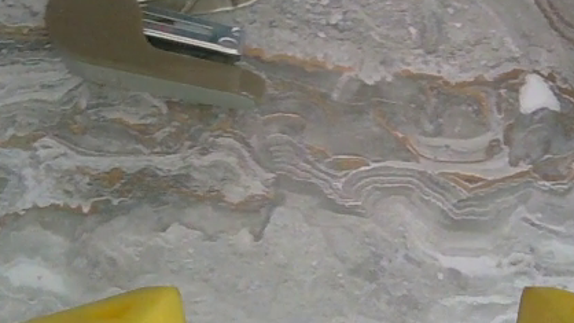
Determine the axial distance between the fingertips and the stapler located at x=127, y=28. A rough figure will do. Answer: 8 cm
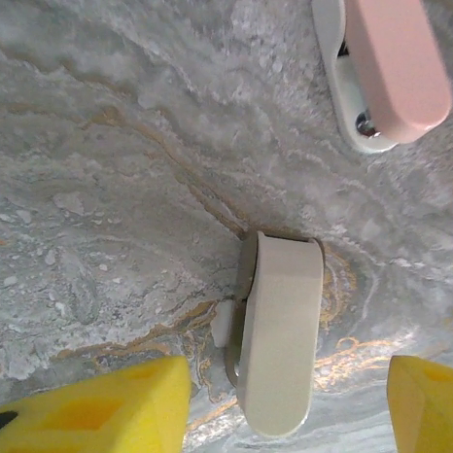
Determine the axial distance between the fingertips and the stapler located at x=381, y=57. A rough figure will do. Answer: 6 cm
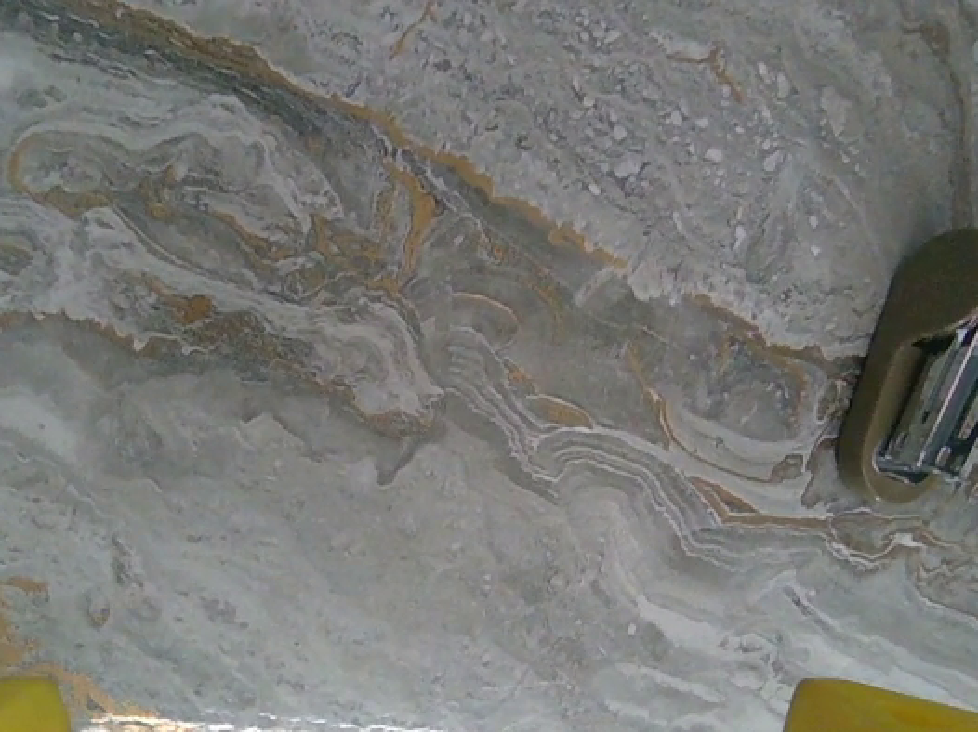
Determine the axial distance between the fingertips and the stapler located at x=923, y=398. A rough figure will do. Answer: 9 cm
